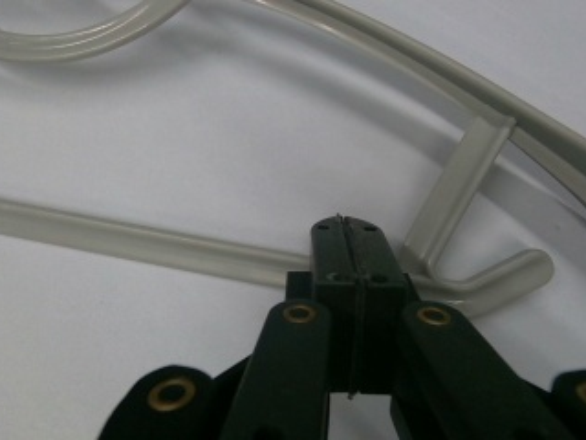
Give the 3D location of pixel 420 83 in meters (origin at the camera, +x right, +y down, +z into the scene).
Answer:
(0.043, -0.046, 0.134)

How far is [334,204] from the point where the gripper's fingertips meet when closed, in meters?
0.015

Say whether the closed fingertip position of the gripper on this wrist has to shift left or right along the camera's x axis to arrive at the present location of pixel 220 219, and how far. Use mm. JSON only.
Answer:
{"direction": "left", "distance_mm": 35}

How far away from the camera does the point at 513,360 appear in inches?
3.67

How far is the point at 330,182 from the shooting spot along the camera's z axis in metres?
0.131

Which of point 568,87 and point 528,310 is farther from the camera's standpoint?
point 568,87

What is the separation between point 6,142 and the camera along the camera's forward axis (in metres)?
0.141

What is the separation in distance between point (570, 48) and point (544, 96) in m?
0.025

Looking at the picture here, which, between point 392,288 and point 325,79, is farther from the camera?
point 325,79

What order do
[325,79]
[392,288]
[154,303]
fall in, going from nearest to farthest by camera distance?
[392,288]
[154,303]
[325,79]

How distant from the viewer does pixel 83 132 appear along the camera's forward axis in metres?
0.140

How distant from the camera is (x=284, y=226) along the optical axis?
125 mm

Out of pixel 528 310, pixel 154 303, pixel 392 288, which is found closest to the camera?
pixel 392 288

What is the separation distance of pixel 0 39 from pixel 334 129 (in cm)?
11.8

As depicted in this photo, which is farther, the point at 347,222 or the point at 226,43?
the point at 226,43

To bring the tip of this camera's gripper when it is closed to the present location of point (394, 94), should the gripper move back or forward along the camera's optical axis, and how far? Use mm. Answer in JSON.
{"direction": "forward", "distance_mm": 28}

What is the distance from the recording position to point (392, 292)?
2.91 inches

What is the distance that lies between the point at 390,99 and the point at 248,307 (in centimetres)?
8.8

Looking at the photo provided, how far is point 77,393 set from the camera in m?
0.112

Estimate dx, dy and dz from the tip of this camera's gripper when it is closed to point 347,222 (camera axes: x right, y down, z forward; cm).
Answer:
(0.2, -0.6, -0.9)

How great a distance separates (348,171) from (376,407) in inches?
2.87

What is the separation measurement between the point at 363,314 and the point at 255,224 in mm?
59

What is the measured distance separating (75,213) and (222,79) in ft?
0.222

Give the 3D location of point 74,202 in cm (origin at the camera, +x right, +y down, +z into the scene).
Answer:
(-7.2, -0.6, 13.2)

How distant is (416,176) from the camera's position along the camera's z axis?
0.116m

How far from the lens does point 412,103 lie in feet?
0.455

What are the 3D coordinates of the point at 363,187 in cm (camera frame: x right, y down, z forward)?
(2.2, -1.0, 12.4)
